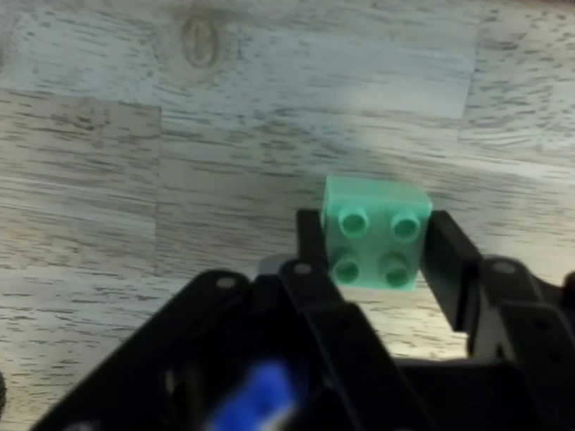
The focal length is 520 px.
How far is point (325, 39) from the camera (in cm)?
15.8
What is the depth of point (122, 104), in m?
0.166
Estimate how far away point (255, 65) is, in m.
0.161
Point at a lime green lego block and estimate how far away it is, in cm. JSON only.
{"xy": [377, 250], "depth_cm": 16.0}
